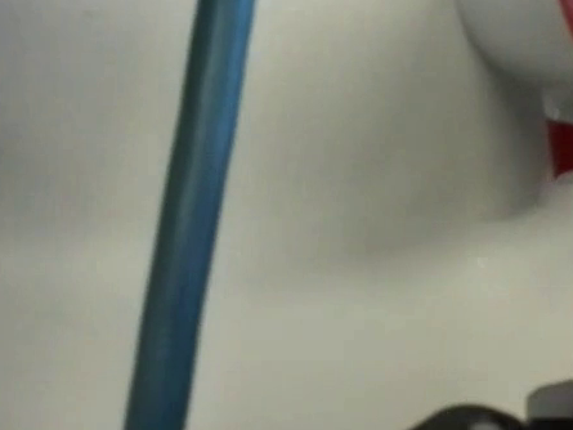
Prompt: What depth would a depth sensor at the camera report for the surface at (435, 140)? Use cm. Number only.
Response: 29.1

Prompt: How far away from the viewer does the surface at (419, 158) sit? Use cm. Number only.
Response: 29.2

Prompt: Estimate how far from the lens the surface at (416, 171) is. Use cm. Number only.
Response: 29.3

